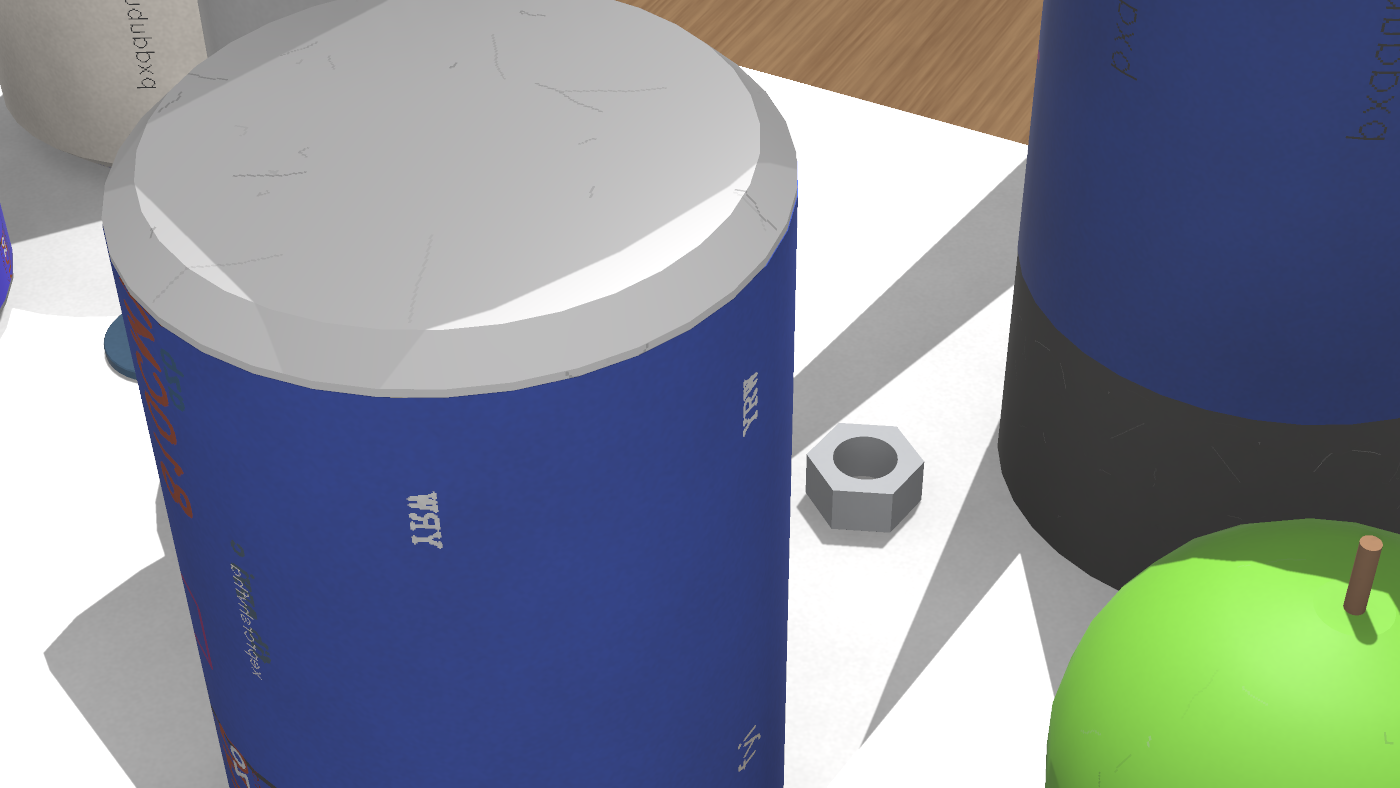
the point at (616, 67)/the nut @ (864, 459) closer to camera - The point at (616, 67).
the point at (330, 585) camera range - 0.227 m.
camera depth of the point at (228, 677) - 0.252 m.
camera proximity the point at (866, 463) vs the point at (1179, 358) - The point at (1179, 358).
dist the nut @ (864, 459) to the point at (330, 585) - 0.142 m.
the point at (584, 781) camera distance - 0.247 m.
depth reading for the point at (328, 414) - 0.211 m.
